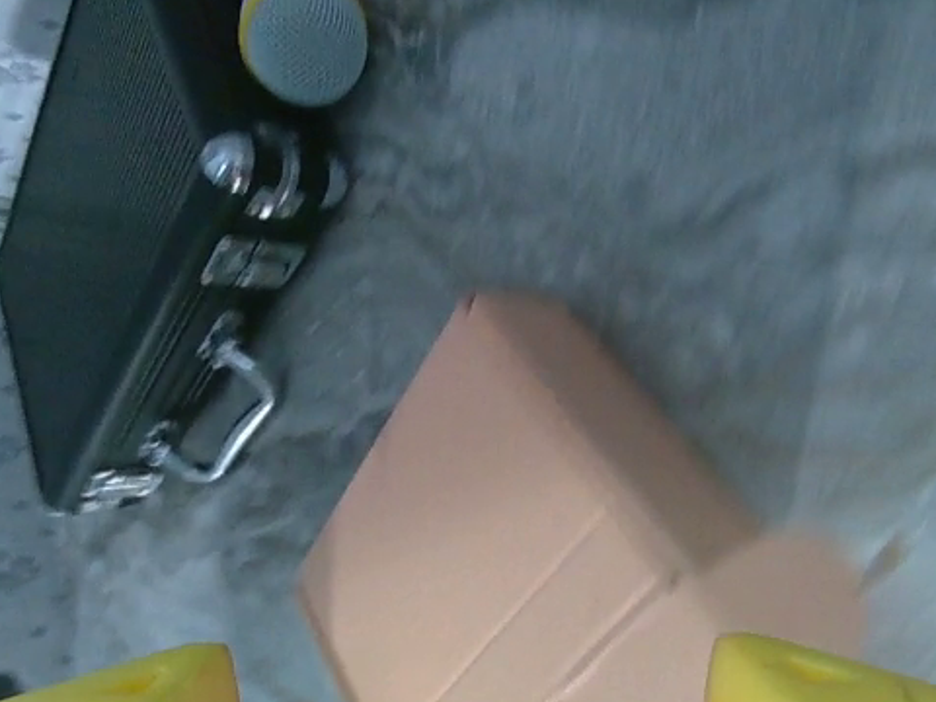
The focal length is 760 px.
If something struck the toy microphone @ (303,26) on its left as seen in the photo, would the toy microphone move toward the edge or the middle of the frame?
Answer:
The middle.
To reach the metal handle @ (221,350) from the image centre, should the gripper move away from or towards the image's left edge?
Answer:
Towards.
